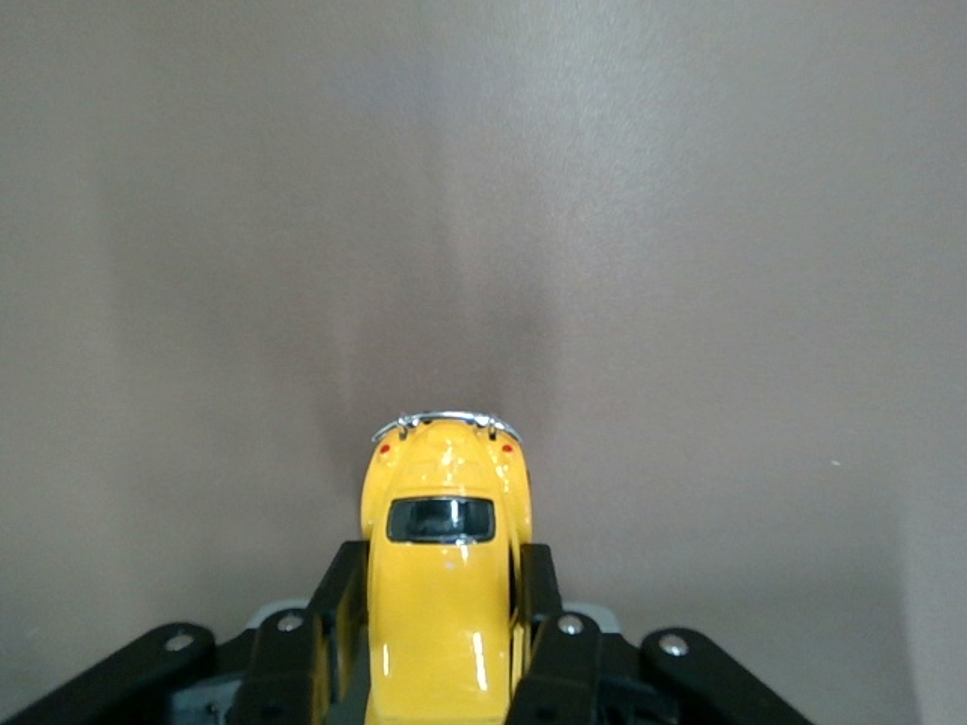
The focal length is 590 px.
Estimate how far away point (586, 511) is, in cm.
19.8
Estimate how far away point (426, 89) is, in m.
0.188
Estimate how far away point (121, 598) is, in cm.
19.9
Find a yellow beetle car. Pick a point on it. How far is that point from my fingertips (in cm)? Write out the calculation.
Where the fingertips would meet: pixel (448, 577), depth ≈ 16.4 cm
Yellow beetle car: pixel (444, 512), depth ≈ 14.2 cm
Ahead = object depth − fingertip depth = 14.2 − 16.4 = -2.2 cm
Right of the fingertips ≈ 0.1 cm
Down from the fingertips ≈ -2.4 cm
Distance = √(ahead² + right² + down²) = √((-2.2)² + 0.1² + (-2.4)²) = 3.3 cm
